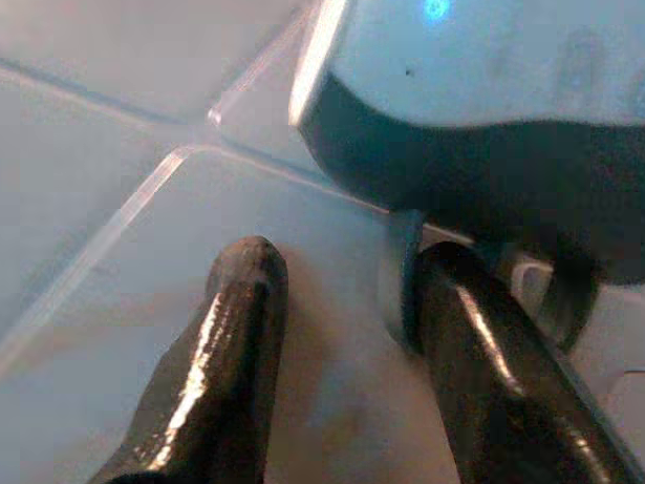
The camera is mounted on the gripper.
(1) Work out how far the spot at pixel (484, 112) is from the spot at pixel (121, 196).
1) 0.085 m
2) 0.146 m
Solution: 1
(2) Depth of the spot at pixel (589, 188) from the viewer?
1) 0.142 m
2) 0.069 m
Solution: 2
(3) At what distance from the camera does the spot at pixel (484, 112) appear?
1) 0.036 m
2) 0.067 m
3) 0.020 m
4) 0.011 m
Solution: 2
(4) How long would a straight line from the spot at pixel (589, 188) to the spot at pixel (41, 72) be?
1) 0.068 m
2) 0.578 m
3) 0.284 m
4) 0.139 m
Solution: 4
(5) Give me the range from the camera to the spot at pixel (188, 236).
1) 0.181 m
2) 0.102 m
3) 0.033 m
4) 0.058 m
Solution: 2
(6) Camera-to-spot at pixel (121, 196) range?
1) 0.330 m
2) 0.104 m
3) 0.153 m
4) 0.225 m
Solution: 2
